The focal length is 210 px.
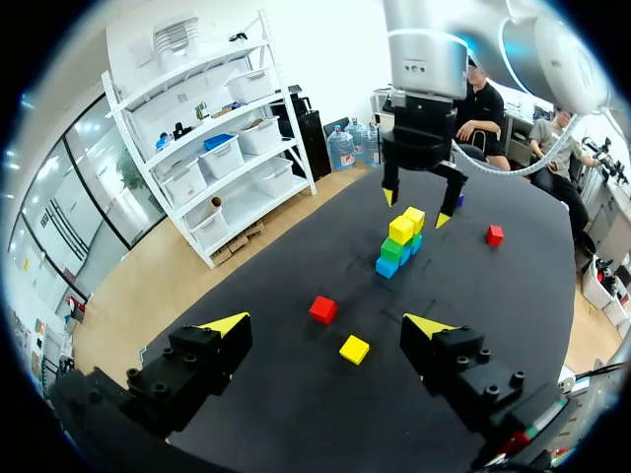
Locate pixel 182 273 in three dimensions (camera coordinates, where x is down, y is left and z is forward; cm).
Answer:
(28.7, 125.3, 151.0)

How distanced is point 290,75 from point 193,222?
5.416 feet

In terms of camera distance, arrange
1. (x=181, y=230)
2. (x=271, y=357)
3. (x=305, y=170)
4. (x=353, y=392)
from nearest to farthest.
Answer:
1. (x=353, y=392)
2. (x=271, y=357)
3. (x=181, y=230)
4. (x=305, y=170)

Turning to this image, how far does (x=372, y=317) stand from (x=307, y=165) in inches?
62.95

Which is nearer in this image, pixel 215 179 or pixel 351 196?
pixel 351 196

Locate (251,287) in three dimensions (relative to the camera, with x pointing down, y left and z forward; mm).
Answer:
(93, 147, 394)

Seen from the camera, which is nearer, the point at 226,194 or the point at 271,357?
the point at 271,357

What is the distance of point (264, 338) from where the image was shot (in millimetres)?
315

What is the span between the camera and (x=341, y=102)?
81.10 inches

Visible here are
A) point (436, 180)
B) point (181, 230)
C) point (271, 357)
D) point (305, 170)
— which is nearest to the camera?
point (271, 357)

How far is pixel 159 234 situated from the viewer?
2.086 metres

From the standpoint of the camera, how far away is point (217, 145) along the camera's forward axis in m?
1.178

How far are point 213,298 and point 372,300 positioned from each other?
1.064ft

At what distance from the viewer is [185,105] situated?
1.110 m

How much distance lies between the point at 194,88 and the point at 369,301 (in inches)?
73.90

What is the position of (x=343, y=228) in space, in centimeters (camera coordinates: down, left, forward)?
(-2.8, -4.2, 46.0)

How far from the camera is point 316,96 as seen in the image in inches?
72.95

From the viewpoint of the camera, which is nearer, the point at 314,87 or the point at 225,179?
the point at 225,179

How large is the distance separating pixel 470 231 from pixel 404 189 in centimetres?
21.2

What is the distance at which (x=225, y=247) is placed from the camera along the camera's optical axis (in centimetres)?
154.2

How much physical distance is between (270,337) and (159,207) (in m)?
3.052

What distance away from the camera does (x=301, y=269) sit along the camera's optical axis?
403mm

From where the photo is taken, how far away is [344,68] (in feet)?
5.953
